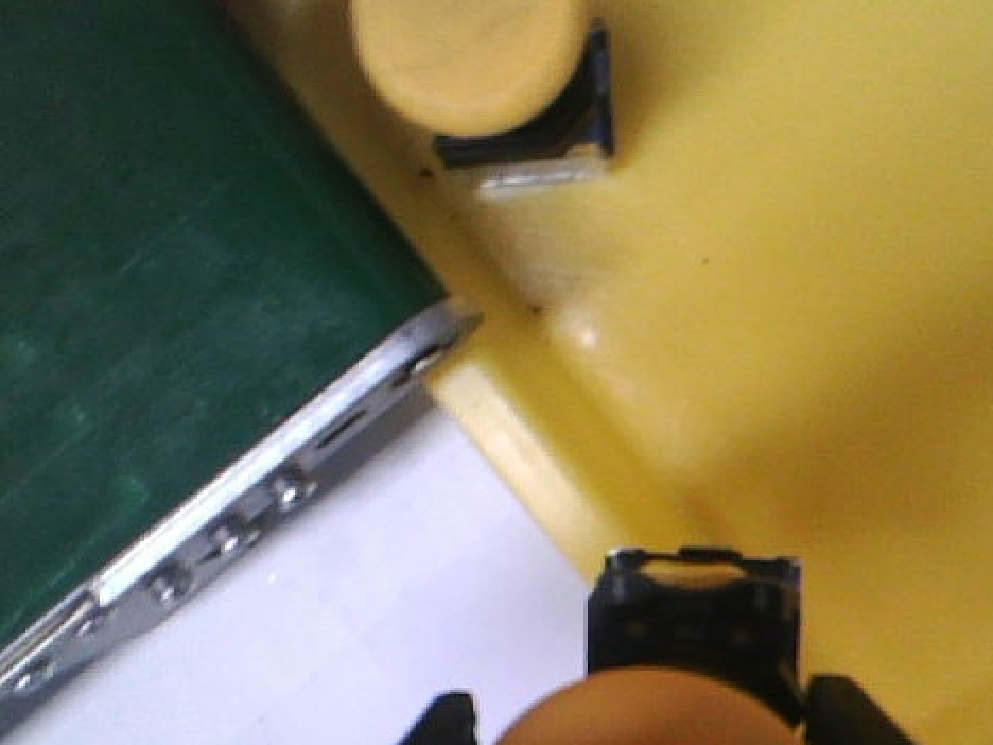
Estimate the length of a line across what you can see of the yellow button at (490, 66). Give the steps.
Physical size ≈ 3.5 cm
Opposite edges: (363, 66), (576, 66)
Size in pixels = 576 - 363 = 213 px
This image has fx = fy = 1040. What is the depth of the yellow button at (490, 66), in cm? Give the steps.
Distance = focal length · physical size / size in pixels = 1040 · 3.5 / 213 = 17.1 cm
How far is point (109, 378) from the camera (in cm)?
18.4
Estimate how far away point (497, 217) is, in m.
0.245
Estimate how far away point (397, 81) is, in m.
0.172
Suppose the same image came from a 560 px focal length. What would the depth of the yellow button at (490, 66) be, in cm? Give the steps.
Distance = focal length · physical size / size in pixels = 560 · 3.5 / 213 = 9.2 cm
